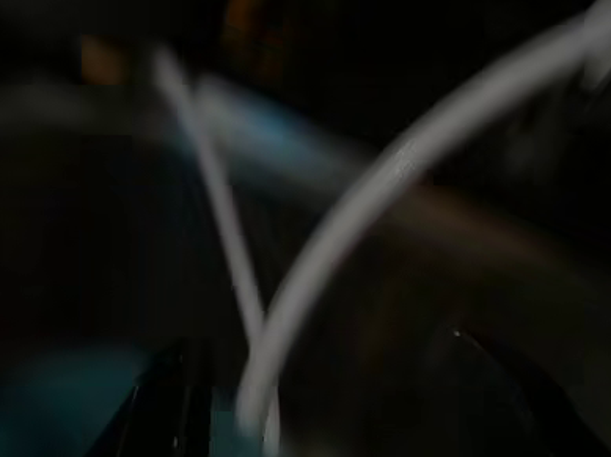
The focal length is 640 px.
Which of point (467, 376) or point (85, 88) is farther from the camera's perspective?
point (85, 88)

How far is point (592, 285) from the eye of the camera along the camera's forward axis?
32.0 centimetres

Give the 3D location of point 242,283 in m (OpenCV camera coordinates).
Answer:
(-0.031, 0.027, 0.310)

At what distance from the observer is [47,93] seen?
29.9 centimetres

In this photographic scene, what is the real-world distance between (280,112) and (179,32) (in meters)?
0.062

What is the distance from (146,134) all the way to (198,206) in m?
0.044

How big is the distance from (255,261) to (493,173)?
128mm

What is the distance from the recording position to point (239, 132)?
0.316 meters

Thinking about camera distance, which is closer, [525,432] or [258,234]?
[525,432]

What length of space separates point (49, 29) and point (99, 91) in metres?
0.036

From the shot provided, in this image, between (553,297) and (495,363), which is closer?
(495,363)

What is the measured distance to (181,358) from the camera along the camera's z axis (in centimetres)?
9.7

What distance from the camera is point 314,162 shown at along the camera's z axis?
0.316 metres

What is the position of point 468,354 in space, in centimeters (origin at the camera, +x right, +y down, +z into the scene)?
(2.6, 2.0, 10.3)

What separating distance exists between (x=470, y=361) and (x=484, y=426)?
11 mm

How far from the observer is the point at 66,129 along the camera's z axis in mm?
305

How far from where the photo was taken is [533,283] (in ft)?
1.057

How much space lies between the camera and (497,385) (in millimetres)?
93

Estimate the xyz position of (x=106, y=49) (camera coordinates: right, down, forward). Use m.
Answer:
(-0.091, -0.082, 0.289)

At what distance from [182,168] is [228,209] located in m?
0.032

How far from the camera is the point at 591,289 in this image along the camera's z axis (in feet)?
1.052
